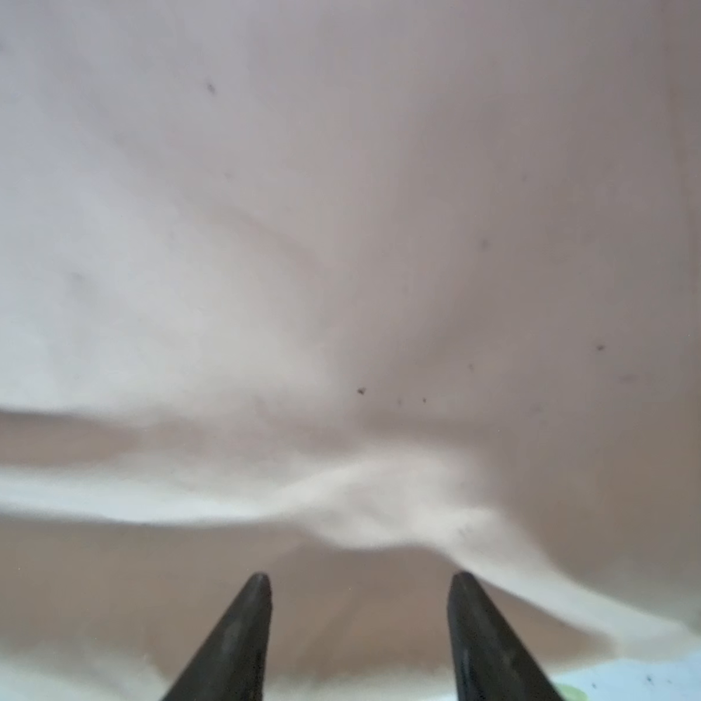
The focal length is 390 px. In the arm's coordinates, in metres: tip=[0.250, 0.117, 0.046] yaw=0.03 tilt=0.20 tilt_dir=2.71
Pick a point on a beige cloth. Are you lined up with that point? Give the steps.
Beige cloth: pixel (295, 243)
Going straight down, the gripper lands at: (375, 497)
Gap right in the image ~ -0.021 m
Gap up in the image ~ 0.073 m
Image right, in the arm's axes = (cos(yaw), sin(yaw)) = (cos(0.03), sin(0.03)) = (1.000, 0.030)
Image up, in the arm's axes = (-sin(yaw), cos(yaw)) = (-0.030, 1.000)
Move = gap right * image right + gap up * image up = -0.021 * (1.000, 0.030) + 0.073 * (-0.030, 1.000) = (-0.023, 0.072) m
New position = tip + move = (0.250, 0.117) + (-0.023, 0.072) = (0.227, 0.189) m
Length of the move = sqrt((-0.023)**2 + 0.072**2) = 0.076 m
Lined up (within 0.02 m)? 0.076 >= 0.02, so no
